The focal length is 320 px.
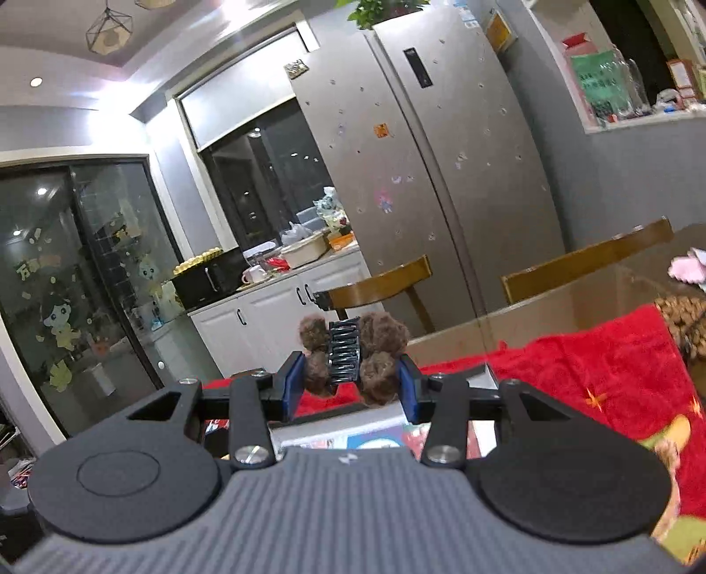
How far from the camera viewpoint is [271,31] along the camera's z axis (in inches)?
73.21

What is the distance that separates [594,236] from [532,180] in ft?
1.222

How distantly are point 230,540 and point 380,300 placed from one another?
116.2cm

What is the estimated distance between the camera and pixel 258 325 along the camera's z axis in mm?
2075

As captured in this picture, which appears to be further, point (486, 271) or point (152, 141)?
point (152, 141)

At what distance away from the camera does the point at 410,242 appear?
1427mm

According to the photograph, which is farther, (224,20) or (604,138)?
(224,20)

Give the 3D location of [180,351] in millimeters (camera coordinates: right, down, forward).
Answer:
(-1245, 528, 2158)

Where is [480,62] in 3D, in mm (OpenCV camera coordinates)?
(578, -962, 1145)

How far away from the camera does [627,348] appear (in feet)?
0.945

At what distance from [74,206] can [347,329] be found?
7.407ft

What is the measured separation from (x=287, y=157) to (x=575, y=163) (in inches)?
72.92

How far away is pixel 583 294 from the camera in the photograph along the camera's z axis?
490 millimetres

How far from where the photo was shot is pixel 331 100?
1.298m

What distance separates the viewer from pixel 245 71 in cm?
202.5

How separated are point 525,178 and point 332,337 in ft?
4.733

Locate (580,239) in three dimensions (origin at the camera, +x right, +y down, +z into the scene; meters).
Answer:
(1.045, -0.181, 1.221)

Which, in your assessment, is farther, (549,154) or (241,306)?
(241,306)

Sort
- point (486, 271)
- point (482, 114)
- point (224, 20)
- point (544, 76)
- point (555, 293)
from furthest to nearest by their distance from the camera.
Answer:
point (224, 20), point (486, 271), point (482, 114), point (544, 76), point (555, 293)

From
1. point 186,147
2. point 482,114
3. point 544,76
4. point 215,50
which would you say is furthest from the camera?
point 186,147

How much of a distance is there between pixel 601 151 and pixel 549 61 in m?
0.403

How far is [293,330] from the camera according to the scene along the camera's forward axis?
2.043m

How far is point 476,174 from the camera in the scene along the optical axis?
1295 millimetres
